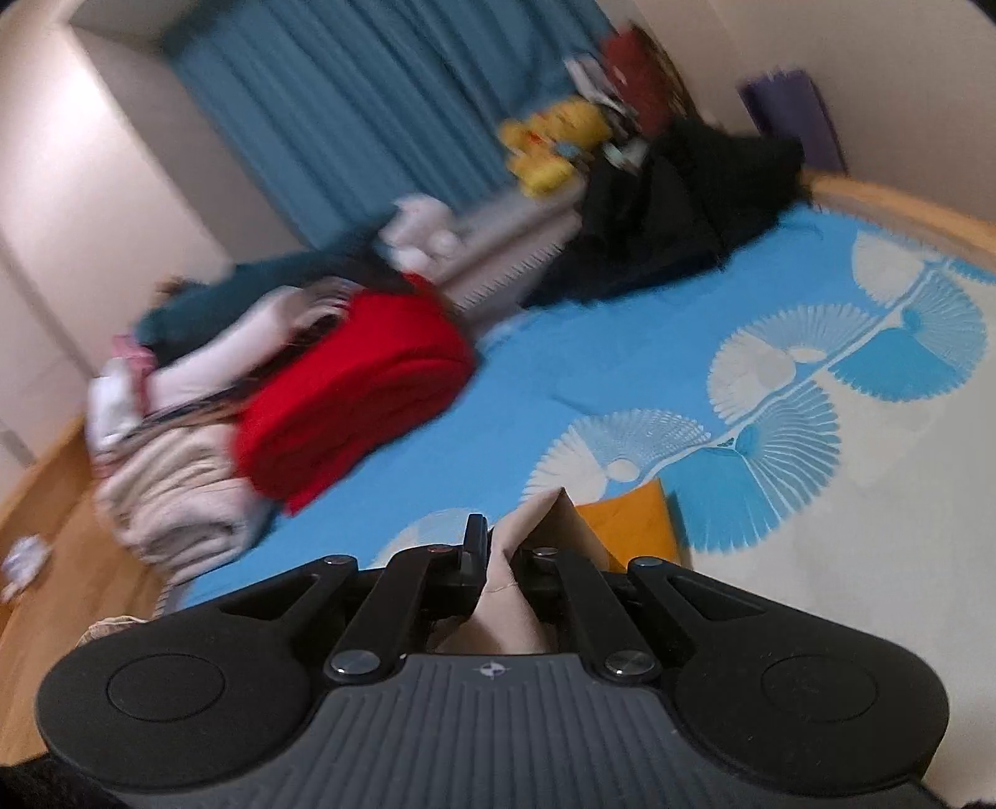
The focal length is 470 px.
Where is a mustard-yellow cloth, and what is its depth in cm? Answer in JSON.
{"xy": [630, 523], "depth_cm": 48.9}
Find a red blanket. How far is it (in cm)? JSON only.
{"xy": [399, 361], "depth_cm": 92.9}
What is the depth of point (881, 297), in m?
0.479
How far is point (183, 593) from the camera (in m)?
1.111
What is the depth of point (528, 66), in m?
1.642
